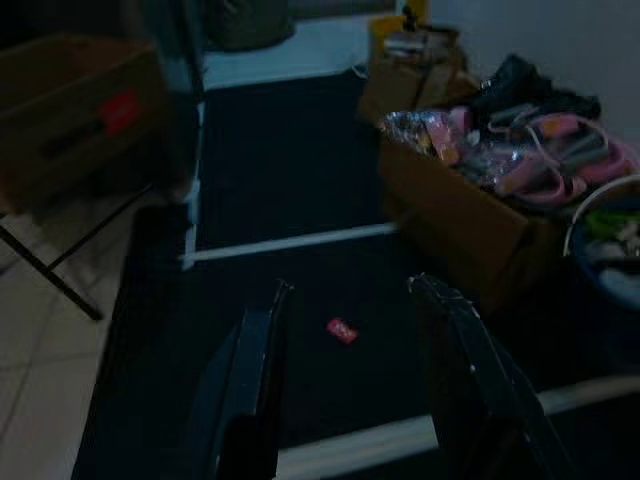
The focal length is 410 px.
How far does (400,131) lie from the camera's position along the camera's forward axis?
3.292 ft

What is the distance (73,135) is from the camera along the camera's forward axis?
0.815 meters

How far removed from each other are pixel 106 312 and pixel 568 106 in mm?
1270

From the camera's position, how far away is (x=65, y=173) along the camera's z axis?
82.3 cm

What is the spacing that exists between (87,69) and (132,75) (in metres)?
0.272

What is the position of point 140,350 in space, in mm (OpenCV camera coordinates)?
(-440, 272, 980)

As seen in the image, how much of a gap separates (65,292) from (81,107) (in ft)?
1.507

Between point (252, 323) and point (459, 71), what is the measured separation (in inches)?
55.68

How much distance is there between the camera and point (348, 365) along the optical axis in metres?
0.918

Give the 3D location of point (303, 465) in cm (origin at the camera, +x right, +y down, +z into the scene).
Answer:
(-3.7, 43.5, 77.4)

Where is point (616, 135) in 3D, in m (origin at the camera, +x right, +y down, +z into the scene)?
(0.685, -0.238, 0.949)

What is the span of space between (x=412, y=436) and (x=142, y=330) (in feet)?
2.250

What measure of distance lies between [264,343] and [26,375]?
1157mm

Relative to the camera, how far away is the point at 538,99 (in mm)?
1020

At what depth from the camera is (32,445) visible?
33.20 inches

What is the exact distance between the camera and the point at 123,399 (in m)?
0.891

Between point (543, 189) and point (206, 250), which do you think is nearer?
point (543, 189)

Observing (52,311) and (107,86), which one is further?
(52,311)

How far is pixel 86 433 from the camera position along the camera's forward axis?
0.847 metres

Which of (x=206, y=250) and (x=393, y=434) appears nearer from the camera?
(x=393, y=434)

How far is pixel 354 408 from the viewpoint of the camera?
850 mm
